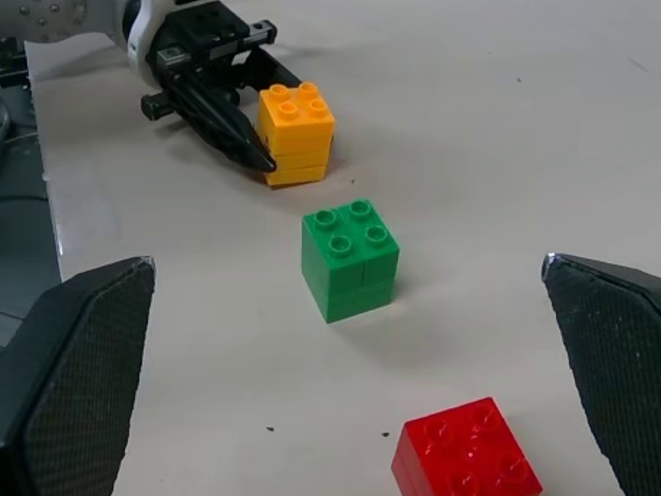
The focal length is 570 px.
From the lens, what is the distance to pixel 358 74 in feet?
1.221

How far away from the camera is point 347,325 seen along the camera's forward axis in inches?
9.59

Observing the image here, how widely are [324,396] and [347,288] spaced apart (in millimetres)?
43

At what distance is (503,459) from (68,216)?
0.228 m

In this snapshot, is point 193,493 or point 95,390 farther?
point 193,493

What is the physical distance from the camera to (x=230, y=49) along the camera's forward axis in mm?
311

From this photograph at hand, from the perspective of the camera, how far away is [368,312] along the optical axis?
0.248 metres

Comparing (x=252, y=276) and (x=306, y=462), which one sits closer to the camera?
(x=306, y=462)

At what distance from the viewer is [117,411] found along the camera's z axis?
0.079 m

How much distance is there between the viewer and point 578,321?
9.5 centimetres

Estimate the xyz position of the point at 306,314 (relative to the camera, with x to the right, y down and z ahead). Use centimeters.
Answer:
(-1.0, 2.8, 24.7)

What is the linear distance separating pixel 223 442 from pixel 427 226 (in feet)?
0.454

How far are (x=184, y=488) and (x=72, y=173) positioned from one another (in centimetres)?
18.7

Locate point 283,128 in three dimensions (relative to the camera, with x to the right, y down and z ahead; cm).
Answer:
(-2.3, -5.8, 27.3)

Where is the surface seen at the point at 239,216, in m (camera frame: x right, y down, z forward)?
(-0.046, -0.016, 0.283)

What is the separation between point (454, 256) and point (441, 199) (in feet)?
0.126

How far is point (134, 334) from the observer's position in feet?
0.286

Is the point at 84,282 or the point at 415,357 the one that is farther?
the point at 415,357

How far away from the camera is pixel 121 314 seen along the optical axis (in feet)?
0.268

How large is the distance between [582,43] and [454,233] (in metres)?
0.220

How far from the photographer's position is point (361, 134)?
1.079 feet

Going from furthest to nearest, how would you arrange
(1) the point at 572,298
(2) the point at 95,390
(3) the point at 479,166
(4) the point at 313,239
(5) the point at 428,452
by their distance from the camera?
(3) the point at 479,166
(4) the point at 313,239
(5) the point at 428,452
(1) the point at 572,298
(2) the point at 95,390

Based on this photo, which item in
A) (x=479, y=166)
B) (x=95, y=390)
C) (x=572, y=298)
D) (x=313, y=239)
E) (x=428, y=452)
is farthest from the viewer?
(x=479, y=166)
